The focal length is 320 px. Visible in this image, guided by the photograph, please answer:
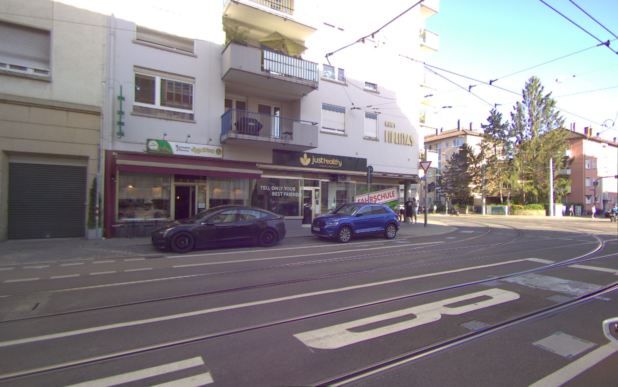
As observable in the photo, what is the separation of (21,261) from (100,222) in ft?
13.6

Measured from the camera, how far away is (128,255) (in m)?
9.18

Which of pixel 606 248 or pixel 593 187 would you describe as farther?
pixel 593 187

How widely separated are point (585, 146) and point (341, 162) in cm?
5560

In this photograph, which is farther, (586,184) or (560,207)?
(586,184)

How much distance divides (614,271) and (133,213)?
1529 centimetres

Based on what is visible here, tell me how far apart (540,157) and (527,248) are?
56513 millimetres

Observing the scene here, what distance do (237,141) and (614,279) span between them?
13026 mm

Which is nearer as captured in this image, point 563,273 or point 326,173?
point 563,273

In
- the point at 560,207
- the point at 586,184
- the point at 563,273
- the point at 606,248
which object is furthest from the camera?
the point at 586,184

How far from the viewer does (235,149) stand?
48.2ft

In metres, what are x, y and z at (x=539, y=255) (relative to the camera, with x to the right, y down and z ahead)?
(6.34, 1.59, 8.82)

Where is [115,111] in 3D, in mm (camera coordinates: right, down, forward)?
(-7614, -3153, 12291)

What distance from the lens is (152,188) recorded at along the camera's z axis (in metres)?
13.7

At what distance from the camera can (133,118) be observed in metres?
12.6

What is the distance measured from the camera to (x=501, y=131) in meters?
52.7

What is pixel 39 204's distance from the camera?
37.4 ft

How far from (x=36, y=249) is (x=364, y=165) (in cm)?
1339

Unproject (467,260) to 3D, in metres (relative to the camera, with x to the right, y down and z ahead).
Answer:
(3.88, 1.55, 7.87)

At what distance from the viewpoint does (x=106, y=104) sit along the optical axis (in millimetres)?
12093

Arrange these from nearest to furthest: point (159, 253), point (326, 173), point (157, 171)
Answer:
point (159, 253) → point (157, 171) → point (326, 173)

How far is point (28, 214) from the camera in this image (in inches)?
442

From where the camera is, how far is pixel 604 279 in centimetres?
613
